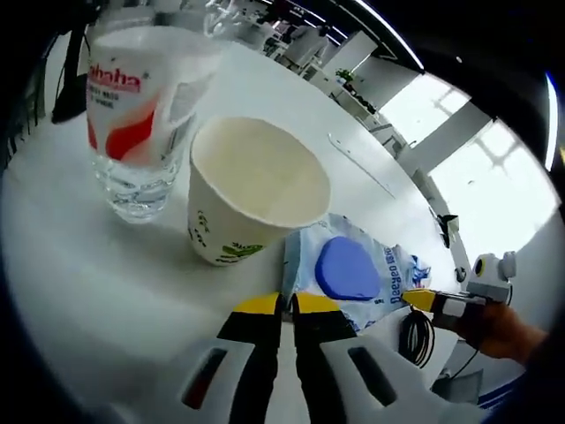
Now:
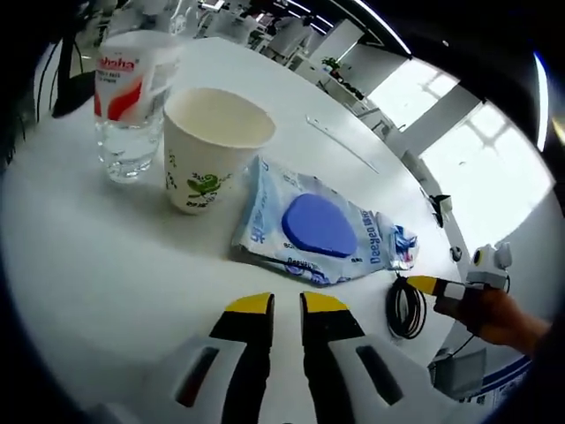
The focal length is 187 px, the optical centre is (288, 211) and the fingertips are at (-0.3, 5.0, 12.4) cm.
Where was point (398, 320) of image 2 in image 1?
[408, 351]
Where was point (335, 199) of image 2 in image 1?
[362, 238]
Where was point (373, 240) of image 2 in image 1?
[395, 279]
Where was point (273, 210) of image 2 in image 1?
[307, 260]
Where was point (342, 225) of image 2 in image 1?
[367, 267]
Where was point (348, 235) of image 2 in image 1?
[372, 276]
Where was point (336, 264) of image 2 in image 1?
[363, 309]
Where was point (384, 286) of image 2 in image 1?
[399, 321]
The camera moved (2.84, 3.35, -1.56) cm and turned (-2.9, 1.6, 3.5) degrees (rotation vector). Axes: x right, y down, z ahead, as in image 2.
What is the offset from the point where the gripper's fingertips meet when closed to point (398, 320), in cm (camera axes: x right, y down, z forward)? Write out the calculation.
Same point in image 1: (408, 351)
Lens distortion: too large to triangulate
Estimated depth ≈ 20.2 cm
Right of the camera ≈ 16.0 cm
Down from the camera ≈ 15.8 cm
Offset = (right, down, depth) - fingertips = (16.0, 15.8, 20.2) - (-0.3, 5.0, 12.4) = (16.3, 10.8, 7.8) cm
Between the fingers? no
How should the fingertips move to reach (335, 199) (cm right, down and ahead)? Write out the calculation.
Same point in image 1: (362, 238)
Lens distortion: small
Corrected for the turn = (362, 238) rotated by (2.9, -1.6, -3.5) degrees = (357, 224)
Shift in y = 224 - 199 = 25 px
Pixels from centre = 224 - 211 = 13 px
Depth = (focal length × move down - pixels from centre × move ahead) / shift = (187 × 3.35 - 13 × (-1.56)) / 25 = (626.45 - (-20.28)) / 25 = 646.73 / 25 = 25.9 cm
Right of the camera = (x - centre x) × depth / focal length = (335 - 288) × 25.9 / 187 = 6.5 cm
Down from the camera = (y - centre y) × depth / focal length = (199 - 211) × 25.9 / 187 = -1.7 cm
Offset = (right, down, depth) - fingertips = (6.5, -1.7, 25.9) - (-0.3, 5.0, 12.4) = (6.8, -6.7, 13.5) cm
Between the fingers? no
